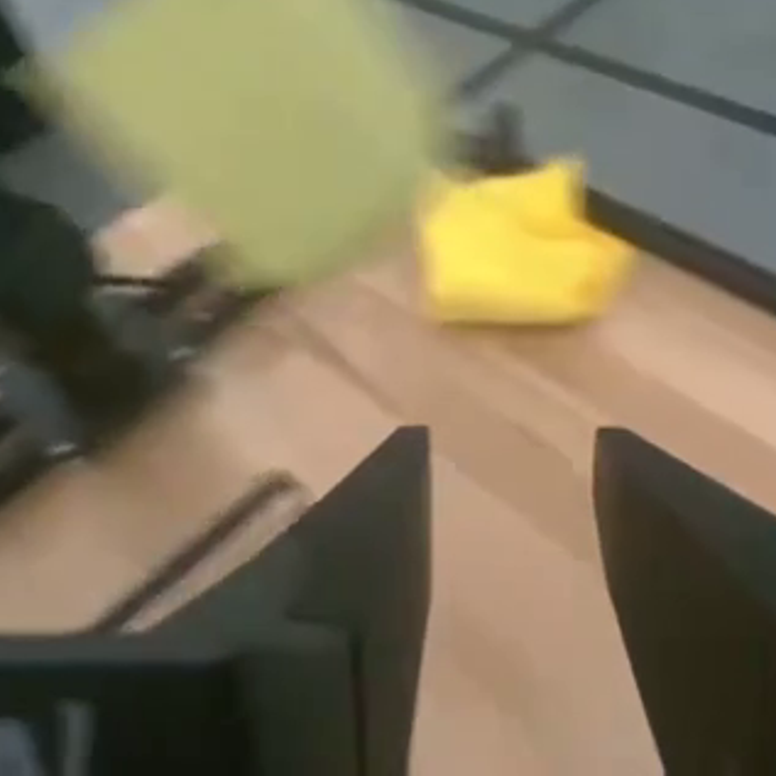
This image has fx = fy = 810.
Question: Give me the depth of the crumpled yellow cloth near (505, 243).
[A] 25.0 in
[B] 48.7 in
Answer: A

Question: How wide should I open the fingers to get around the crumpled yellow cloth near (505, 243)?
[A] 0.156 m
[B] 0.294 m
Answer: A

